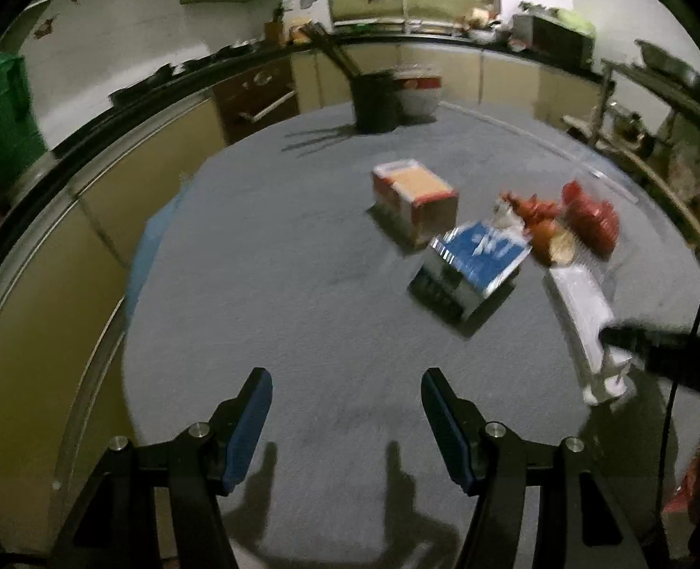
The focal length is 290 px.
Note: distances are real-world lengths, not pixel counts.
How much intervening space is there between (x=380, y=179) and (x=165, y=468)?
0.268 meters

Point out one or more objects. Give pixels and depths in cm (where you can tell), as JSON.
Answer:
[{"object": "blue box", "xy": [475, 267], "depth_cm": 18.3}, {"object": "orange-topped carton", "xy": [416, 201], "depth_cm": 22.6}, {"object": "grey table", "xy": [298, 281], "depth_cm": 23.9}, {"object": "green bin", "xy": [7, 116]}, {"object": "long white box", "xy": [586, 324], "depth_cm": 16.7}]

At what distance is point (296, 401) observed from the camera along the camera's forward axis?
173 millimetres

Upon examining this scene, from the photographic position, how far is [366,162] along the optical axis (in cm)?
37.0

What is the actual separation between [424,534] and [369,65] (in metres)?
1.637

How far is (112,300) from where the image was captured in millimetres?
358

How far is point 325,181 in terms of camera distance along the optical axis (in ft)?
1.128

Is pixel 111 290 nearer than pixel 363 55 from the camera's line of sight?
Yes

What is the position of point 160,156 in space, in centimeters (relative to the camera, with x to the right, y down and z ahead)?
(-35.8, -25.1, 43.0)

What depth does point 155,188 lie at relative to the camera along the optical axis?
17.03 inches

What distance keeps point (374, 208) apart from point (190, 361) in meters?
0.228

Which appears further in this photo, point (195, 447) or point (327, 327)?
point (327, 327)

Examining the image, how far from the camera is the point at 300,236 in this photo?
27.7 cm

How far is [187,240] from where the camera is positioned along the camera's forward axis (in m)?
0.299

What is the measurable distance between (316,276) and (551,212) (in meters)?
0.253

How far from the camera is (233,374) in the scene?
18.8cm

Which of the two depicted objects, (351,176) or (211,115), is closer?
(351,176)

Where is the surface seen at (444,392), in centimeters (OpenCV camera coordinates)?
(3.4, 3.8, 9.5)
